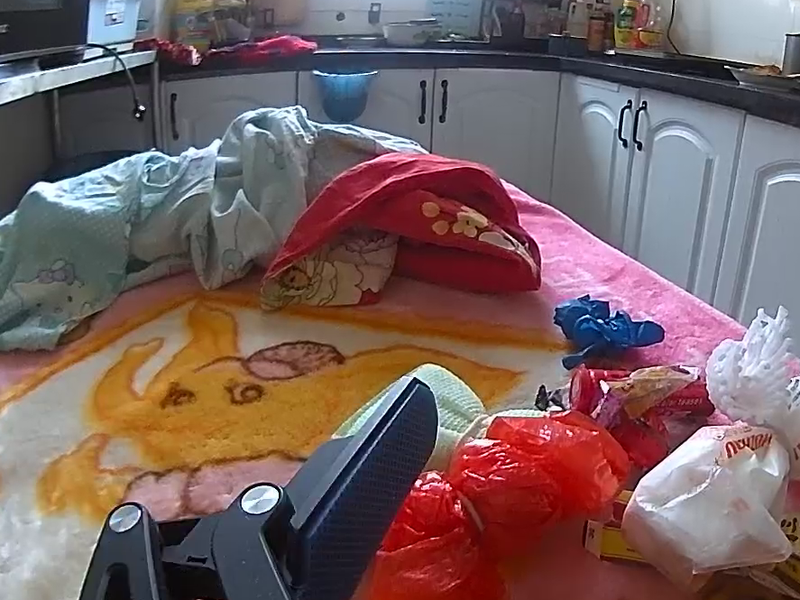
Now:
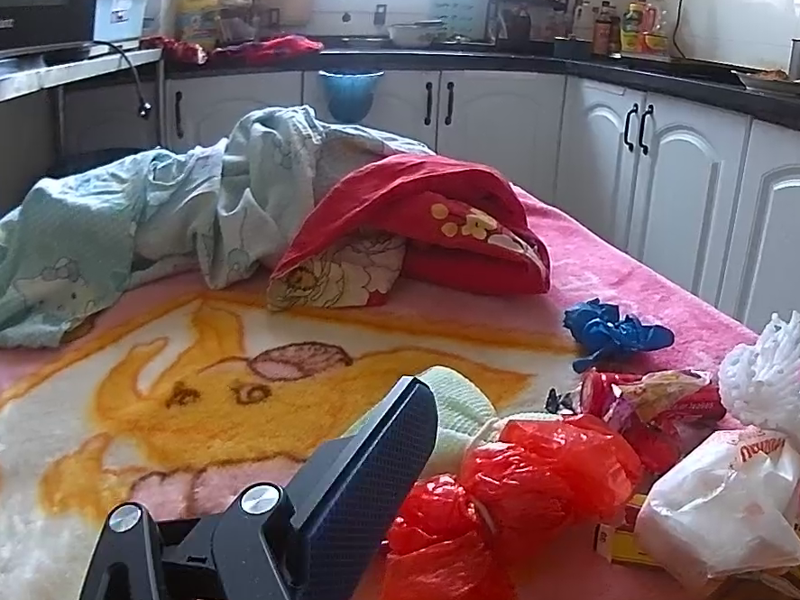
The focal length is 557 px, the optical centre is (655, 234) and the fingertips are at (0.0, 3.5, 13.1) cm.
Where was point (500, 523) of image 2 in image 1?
[487, 520]
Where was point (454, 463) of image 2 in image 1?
[445, 460]
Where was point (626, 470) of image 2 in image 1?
[613, 466]
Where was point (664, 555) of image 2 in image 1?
[650, 551]
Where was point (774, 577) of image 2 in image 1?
[762, 573]
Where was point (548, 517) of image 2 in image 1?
[536, 513]
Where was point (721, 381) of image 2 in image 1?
[708, 376]
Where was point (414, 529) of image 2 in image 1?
[402, 525]
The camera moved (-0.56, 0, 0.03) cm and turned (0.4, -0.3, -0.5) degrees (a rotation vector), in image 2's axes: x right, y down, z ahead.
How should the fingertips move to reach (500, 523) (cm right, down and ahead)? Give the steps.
In image 1: (487, 520)
Lens distortion: too large to triangulate
Depth: about 19.6 cm
Right of the camera: about -6.3 cm
Down from the camera: about 11.7 cm
Offset = (right, down, depth) - fingertips = (-6.3, 11.7, 19.6) - (0.0, 3.5, 13.1) = (-6.3, 8.2, 6.5) cm
Between the fingers? no
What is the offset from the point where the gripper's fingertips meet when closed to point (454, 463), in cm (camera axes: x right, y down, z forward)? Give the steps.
In image 1: (445, 460)
Lens distortion: too large to triangulate
Depth: about 25.3 cm
Right of the camera: about -10.3 cm
Down from the camera: about 11.7 cm
Offset = (right, down, depth) - fingertips = (-10.3, 11.7, 25.3) - (0.0, 3.5, 13.1) = (-10.3, 8.2, 12.2) cm
Between the fingers? no
